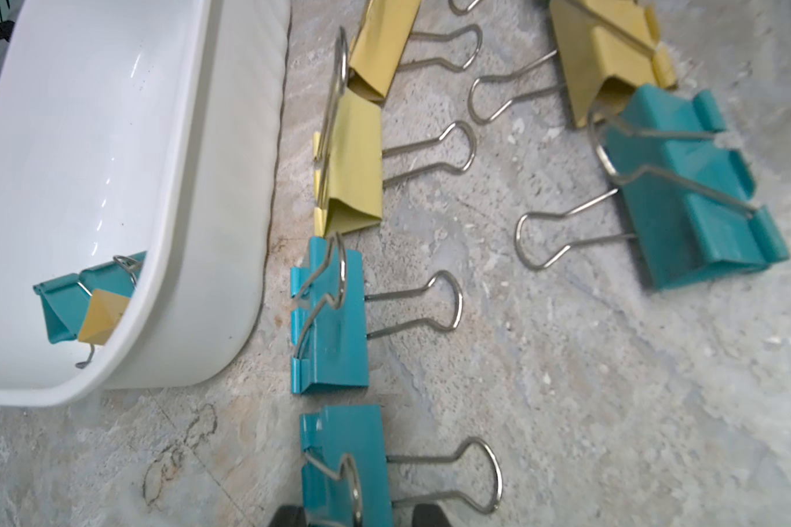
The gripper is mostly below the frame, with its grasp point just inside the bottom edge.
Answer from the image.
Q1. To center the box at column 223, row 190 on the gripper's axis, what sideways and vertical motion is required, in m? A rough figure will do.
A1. 0.05 metres left and 0.06 metres up

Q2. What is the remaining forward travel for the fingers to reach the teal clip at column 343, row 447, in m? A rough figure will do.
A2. 0.03 metres

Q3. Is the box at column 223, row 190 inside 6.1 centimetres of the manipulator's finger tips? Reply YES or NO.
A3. NO

